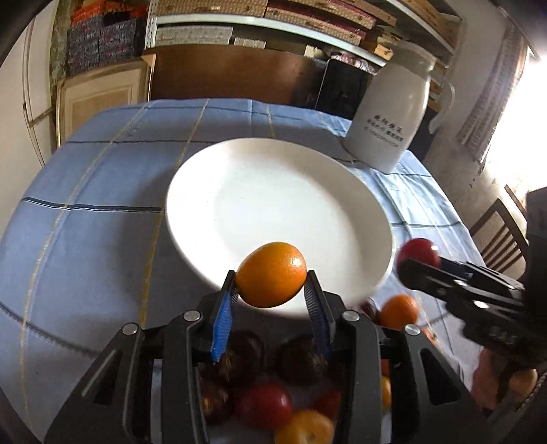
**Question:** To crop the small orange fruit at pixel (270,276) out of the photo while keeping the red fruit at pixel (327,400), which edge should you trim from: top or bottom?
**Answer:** top

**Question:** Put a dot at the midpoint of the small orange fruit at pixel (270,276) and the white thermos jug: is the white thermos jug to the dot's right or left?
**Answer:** right

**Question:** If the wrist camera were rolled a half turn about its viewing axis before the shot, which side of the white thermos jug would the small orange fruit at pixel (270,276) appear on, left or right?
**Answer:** right

